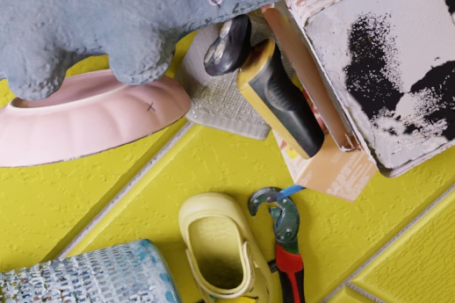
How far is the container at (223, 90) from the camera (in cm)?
77.4
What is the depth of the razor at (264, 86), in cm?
72.2
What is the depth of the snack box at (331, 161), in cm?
83.9
